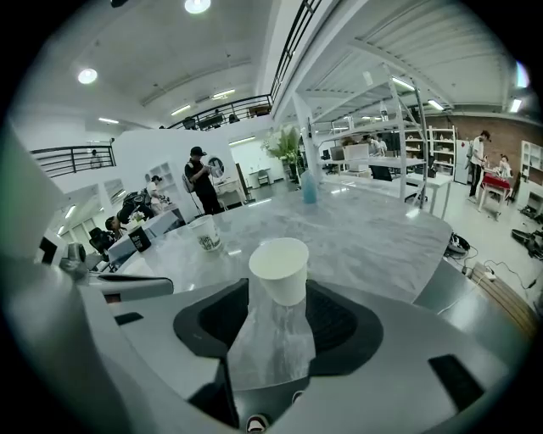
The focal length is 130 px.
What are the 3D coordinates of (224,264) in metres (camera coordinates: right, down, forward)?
(-0.113, 0.103, 0.268)

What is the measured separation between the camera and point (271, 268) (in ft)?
0.44

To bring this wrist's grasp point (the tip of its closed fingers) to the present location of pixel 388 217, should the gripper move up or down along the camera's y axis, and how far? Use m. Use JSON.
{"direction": "up", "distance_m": 0.058}

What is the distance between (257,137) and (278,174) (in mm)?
1762

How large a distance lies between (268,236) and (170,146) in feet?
13.39

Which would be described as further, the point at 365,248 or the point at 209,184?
the point at 209,184

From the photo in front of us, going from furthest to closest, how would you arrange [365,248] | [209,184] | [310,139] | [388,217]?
[310,139]
[209,184]
[388,217]
[365,248]

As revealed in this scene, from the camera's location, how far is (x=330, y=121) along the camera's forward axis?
224.7 centimetres

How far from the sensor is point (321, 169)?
275.0 centimetres

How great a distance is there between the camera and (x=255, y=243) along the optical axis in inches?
12.50

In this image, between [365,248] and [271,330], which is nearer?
[271,330]

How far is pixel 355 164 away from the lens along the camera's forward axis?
1577 mm

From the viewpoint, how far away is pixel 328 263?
0.20 meters

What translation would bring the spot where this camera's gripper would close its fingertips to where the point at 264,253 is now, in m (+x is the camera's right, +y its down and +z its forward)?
(-0.006, -0.009, 0.053)

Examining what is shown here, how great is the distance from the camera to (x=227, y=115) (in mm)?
4017

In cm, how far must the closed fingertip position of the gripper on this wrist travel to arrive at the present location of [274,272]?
2.3

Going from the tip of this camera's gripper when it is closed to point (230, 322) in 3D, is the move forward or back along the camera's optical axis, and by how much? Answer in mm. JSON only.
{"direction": "back", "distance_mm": 39}

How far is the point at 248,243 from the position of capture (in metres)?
0.33

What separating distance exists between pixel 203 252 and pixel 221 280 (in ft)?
0.52

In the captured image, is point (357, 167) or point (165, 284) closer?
point (165, 284)

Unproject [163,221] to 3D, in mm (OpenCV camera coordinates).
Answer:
(-1294, 29, 1211)

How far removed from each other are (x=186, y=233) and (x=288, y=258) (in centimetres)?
56.8

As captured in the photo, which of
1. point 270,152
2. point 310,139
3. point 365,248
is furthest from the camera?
point 310,139

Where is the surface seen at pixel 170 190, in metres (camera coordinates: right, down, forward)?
(-2.854, -0.789, 2.879)

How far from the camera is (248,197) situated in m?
4.14

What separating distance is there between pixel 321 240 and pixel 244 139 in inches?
217.69

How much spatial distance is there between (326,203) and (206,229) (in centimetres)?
39.1
